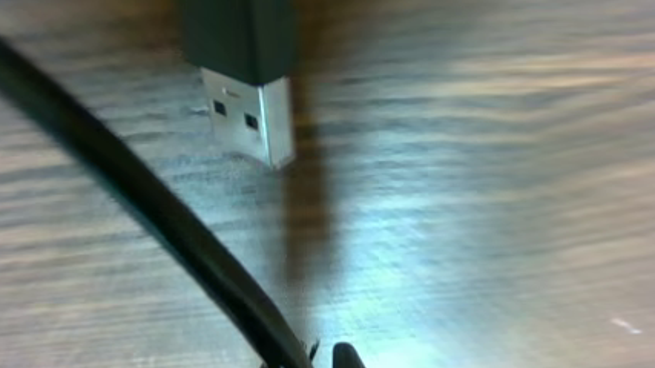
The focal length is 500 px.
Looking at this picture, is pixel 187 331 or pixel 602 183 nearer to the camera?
pixel 602 183

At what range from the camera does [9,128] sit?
75 millimetres

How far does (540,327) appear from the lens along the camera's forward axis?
0.119 metres

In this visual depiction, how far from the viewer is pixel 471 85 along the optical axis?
2.97 inches

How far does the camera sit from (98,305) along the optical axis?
10.4 centimetres

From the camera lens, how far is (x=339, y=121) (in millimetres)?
78

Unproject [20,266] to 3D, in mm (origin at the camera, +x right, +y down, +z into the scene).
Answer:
(-59, 16, 95)

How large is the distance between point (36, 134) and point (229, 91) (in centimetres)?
3.2

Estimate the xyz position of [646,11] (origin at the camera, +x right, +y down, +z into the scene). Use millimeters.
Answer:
(45, -24, 70)

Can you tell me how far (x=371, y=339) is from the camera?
11.8 centimetres

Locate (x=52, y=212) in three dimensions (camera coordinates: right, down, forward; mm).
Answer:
(-48, 5, 86)

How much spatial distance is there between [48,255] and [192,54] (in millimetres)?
53

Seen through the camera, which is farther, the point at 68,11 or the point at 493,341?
the point at 493,341

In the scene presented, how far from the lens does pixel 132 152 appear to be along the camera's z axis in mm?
79

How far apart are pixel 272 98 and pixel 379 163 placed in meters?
0.024

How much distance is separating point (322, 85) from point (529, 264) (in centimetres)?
6.1

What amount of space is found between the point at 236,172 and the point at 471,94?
40 mm

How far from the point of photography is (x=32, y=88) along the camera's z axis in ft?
0.228

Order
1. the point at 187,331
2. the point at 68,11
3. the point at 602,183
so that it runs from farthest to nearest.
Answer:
the point at 187,331 > the point at 602,183 > the point at 68,11

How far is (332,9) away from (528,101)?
3.4cm

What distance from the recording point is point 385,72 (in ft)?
0.241

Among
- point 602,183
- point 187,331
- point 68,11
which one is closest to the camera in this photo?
point 68,11

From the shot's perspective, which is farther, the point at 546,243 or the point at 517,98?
the point at 546,243
